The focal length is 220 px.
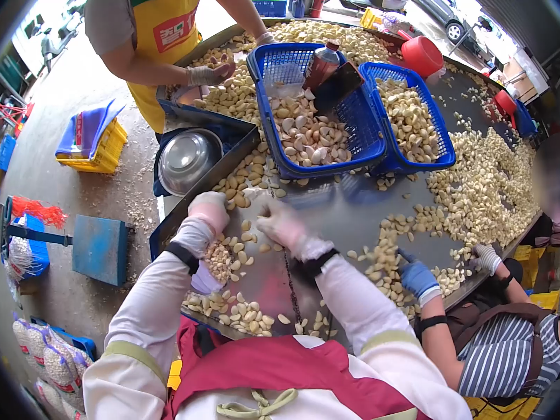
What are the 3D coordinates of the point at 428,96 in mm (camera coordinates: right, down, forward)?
(429, -334, 450)

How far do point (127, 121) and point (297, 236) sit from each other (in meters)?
1.85

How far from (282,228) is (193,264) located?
6.84 inches

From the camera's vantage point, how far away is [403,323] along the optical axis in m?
0.27

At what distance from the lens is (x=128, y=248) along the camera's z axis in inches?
45.57

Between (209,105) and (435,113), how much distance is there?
670mm

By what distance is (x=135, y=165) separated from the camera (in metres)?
1.27

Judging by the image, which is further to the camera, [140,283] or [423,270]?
[423,270]

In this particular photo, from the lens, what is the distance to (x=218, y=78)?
50.1cm

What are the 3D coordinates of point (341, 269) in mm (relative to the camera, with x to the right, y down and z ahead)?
(105, 103, 350)

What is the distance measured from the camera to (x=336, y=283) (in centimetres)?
34.3

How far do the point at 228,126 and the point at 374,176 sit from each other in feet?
1.36

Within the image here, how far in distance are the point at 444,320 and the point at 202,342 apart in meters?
0.56

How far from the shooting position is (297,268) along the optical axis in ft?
1.38

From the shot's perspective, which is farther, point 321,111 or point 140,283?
point 321,111

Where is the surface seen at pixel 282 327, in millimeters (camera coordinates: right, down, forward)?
(3, 278, 453)

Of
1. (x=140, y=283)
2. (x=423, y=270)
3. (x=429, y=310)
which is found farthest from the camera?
(x=423, y=270)

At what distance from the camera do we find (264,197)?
52.0cm

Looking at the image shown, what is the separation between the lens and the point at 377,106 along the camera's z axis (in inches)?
16.31

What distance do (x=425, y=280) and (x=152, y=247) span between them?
649 mm

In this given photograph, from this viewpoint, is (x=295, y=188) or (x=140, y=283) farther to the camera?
(x=295, y=188)

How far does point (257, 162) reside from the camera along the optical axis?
52.6 cm

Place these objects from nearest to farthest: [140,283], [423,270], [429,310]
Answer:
[140,283], [429,310], [423,270]
